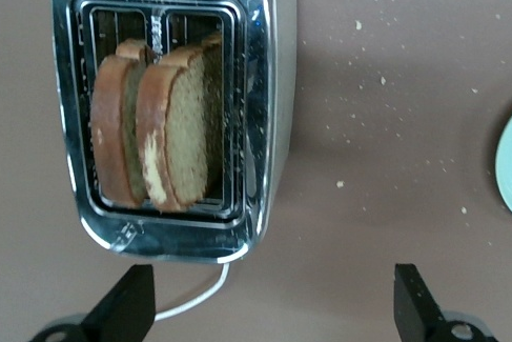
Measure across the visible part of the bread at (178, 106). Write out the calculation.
Actual span ≈ 10.6 cm
Edge pixels: (178, 48), (180, 210)
Span in pixels = √((180 - 178)² + (210 - 48)²) = 162 px
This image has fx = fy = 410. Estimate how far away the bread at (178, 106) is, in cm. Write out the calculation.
Depth = focal length × actual span / span in pixels = 410 × 10.6 / 162 = 26.8 cm
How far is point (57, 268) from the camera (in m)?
0.555
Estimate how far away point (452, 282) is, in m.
0.515
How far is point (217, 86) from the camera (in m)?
0.304
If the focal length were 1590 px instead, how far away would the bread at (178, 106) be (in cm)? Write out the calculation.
Depth = focal length × actual span / span in pixels = 1590 × 10.6 / 162 = 104.0 cm
